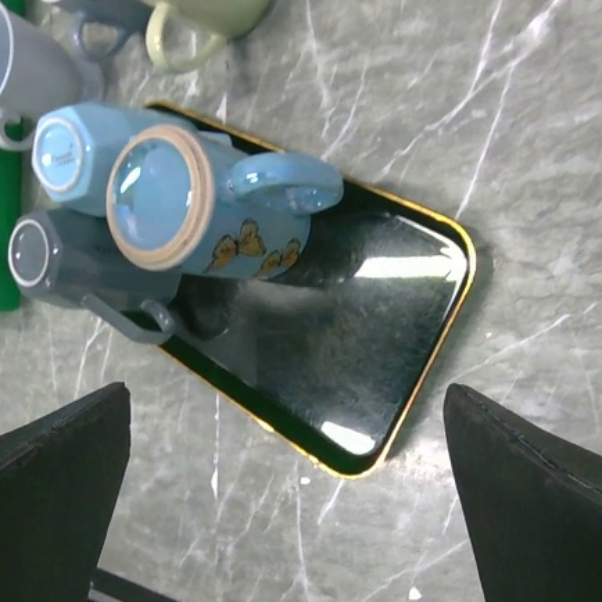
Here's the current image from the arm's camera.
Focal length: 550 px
Along the image's vertical axis, the glossy ceramic mug at 199,207 is displaced from the black tray at 325,350 in this direction: up.
If the glossy ceramic mug at 199,207 were picked up and set down at the black tray at 325,350, it would have traveled across the image to the right.
